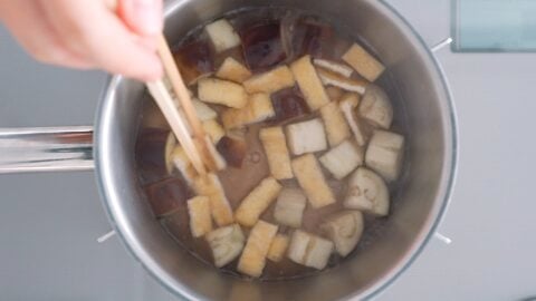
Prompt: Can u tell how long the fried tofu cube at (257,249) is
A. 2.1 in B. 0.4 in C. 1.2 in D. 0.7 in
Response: C

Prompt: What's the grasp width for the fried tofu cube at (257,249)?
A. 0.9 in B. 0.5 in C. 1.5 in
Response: B

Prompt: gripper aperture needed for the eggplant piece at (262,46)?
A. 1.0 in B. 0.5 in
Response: A

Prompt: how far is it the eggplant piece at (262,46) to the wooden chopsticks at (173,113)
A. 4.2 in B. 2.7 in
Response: A

